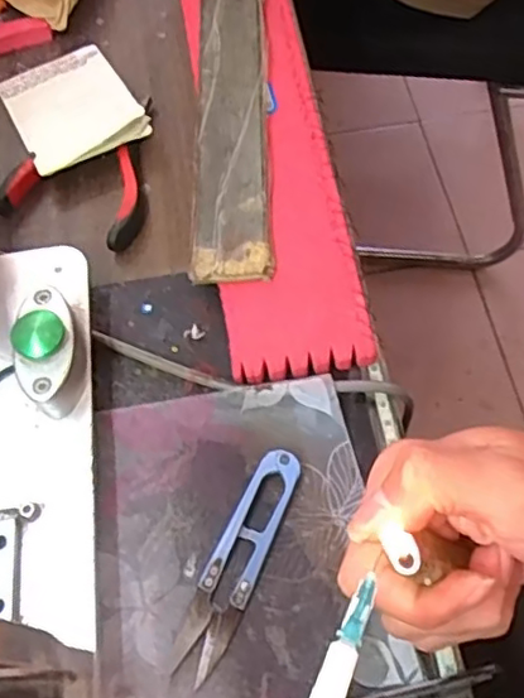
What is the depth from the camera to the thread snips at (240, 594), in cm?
32.0
